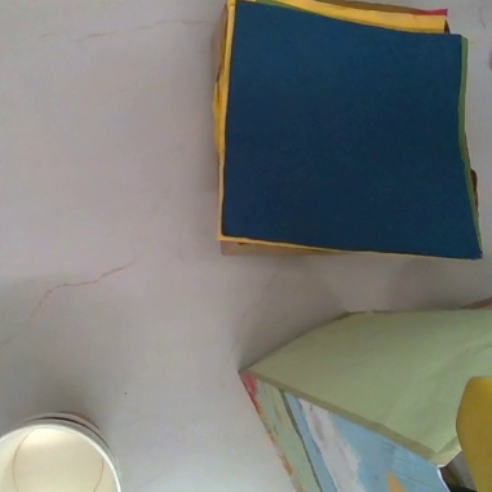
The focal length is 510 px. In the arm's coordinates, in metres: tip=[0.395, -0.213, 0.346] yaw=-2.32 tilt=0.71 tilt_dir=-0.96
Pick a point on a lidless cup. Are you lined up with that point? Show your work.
Lidless cup: at (40, 481)
Where the gripper would land if lowered vertically: (131, 357)
Error right in the picture ≈ -0.063 m
Error up in the picture ≈ -0.082 m
Picture right, in the arm's axes = (cos(yaw), sin(yaw)) = (cos(-2.32), sin(-2.32)) = (-0.681, -0.732)
Picture up, in the arm's axes = (-sin(yaw), cos(yaw)) = (0.732, -0.681)
Move = error right × picture right + error up × picture up = -0.063 × (-0.681, -0.732) + (-0.082) × (0.732, -0.681) = (-0.017, 0.102) m
Goal = tip + move = (0.395, -0.213) + (-0.017, 0.102) = (0.378, -0.111) m
Length of the move = √((-0.017)² + 0.102²) = 0.103 m
Lined up (within 0.02 m)? 0.103 ≥ 0.02, so no
